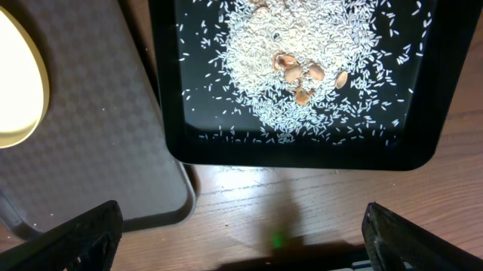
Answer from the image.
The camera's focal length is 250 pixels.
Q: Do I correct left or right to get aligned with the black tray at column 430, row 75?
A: Right, judging by the image.
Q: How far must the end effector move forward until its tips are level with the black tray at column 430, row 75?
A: The black tray at column 430, row 75: 172 mm.
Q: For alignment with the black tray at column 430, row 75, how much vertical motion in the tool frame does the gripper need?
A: Roughly 25 mm up.
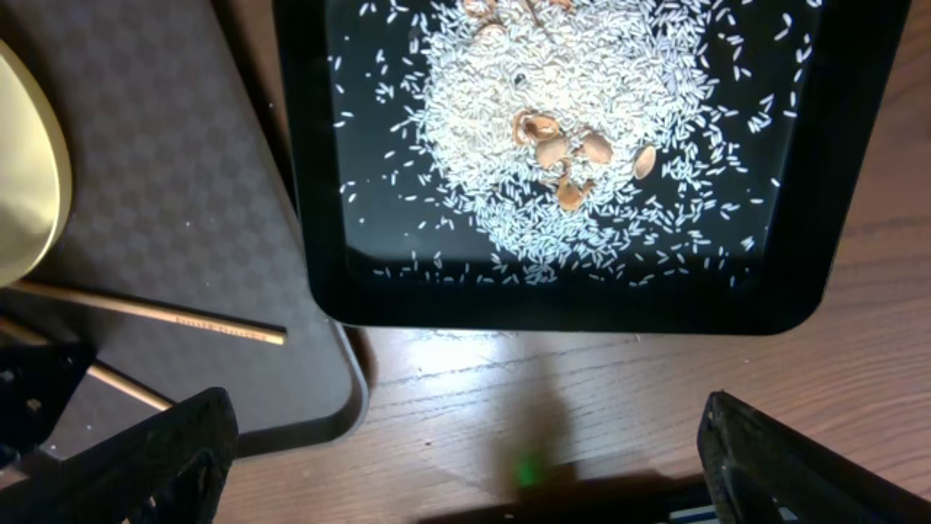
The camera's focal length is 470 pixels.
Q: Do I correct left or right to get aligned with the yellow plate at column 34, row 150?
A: Left, judging by the image.
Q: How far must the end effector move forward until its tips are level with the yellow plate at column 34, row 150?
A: The yellow plate at column 34, row 150: 205 mm.
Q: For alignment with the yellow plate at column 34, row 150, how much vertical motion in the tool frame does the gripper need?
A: Roughly 15 mm up.
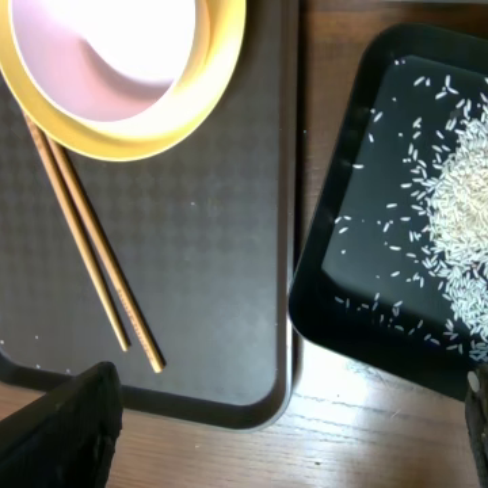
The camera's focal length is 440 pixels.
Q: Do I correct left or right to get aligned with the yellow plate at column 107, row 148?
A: Left, judging by the image.
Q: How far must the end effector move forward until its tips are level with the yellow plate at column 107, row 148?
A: The yellow plate at column 107, row 148: 229 mm.
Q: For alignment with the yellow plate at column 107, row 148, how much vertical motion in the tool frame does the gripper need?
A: Roughly 4 mm up.
